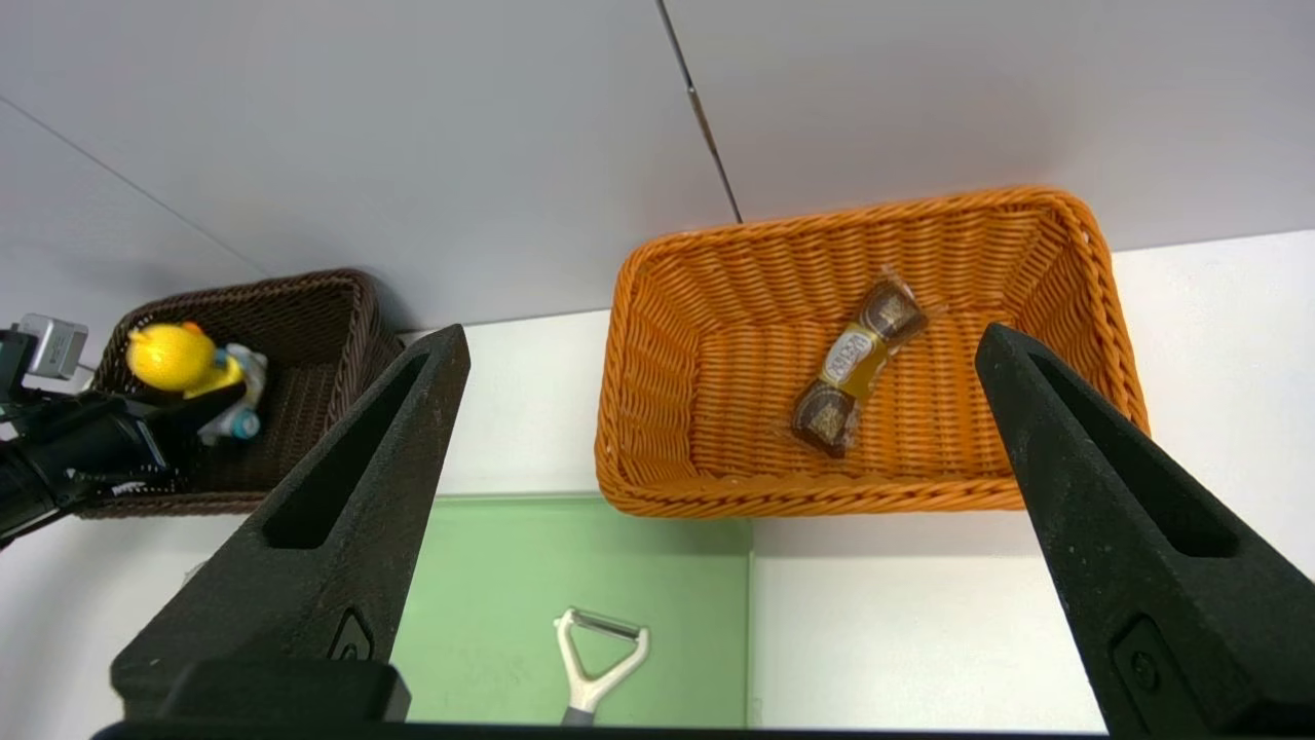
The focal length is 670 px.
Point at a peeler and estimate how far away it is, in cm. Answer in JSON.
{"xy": [591, 690], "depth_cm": 42.7}
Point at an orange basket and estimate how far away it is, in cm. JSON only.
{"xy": [737, 294], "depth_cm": 48.9}
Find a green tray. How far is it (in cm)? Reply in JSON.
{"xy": [522, 556], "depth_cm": 49.4}
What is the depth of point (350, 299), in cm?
55.1
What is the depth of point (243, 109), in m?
0.397
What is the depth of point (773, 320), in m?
0.501
